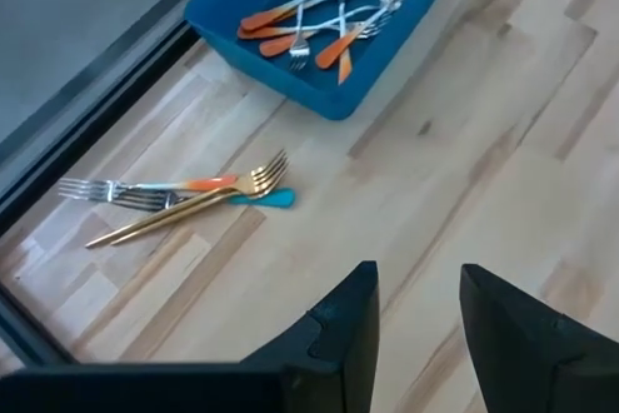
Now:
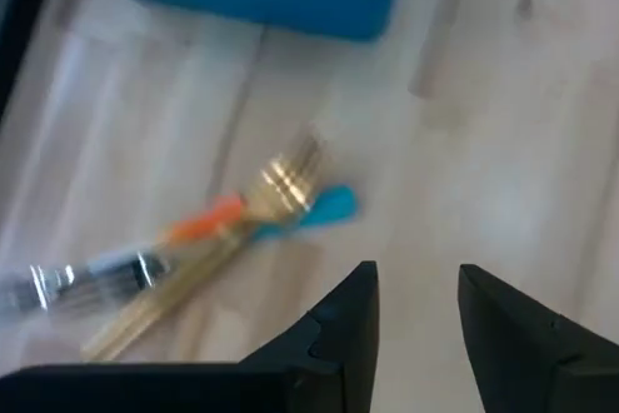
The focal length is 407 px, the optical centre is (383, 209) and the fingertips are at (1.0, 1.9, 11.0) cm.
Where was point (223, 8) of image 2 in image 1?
[270, 82]
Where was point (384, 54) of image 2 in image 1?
[341, 131]
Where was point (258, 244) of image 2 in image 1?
[232, 203]
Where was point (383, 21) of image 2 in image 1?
[347, 115]
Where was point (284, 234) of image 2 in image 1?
[248, 203]
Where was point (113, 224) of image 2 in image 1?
[163, 169]
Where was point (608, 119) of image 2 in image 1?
[448, 201]
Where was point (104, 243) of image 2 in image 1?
[153, 178]
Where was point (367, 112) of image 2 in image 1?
[319, 156]
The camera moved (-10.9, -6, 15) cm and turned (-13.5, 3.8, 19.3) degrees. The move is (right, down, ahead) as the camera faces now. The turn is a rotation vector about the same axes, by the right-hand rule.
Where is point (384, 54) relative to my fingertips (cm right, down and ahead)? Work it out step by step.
Same point in image 1: (341, 131)
Lens distortion: small
With the camera's turn undone = (341, 131) rotated by (13.5, -3.8, -19.3) degrees = (267, 51)
Disparity in x = 267 - 384 = -117 px
Pixels from centre = 267 - 383 = -116 px
Depth = (focal length * move right - pixels from centre * move ahead) / disparity = (407 * (-10.9) - (-116) * 15) / (-117) = (-4436.3 - (-1740)) / (-117) = -2696.3 / (-117) = 23.0 cm
Right of the camera = (x - centre x) * depth / focal length = (384 - 383) * 23.0 / 407 = 0.1 cm
Down from the camera = (y - centre y) * depth / focal length = (54 - 209) * 23.0 / 407 = -8.8 cm
Offset = (right, down, depth) - fingertips = (0.1, -8.8, 23.0) - (1.0, 1.9, 11.0) = (-0.9, -10.7, 12.0) cm
Between the fingers? no
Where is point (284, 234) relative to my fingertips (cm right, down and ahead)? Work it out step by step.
Same point in image 1: (248, 203)
Lens distortion: small
With the camera's turn undone = (248, 203) rotated by (13.5, -3.8, -19.3) degrees = (204, 158)
Disparity in x = 204 - 284 = -80 px
Pixels from centre = 204 - 383 = -179 px
Depth = (focal length * move right - pixels from centre * move ahead) / disparity = (407 * (-10.9) - (-179) * 15) / (-80) = (-4436.3 - (-2685)) / (-80) = -1751.3 / (-80) = 21.9 cm
Right of the camera = (x - centre x) * depth / focal length = (284 - 383) * 21.9 / 407 = -5.3 cm
Down from the camera = (y - centre y) * depth / focal length = (234 - 209) * 21.9 / 407 = 1.3 cm
Offset = (right, down, depth) - fingertips = (-5.3, 1.3, 21.9) - (1.0, 1.9, 11.0) = (-6.3, -0.6, 10.9) cm
Between the fingers? no
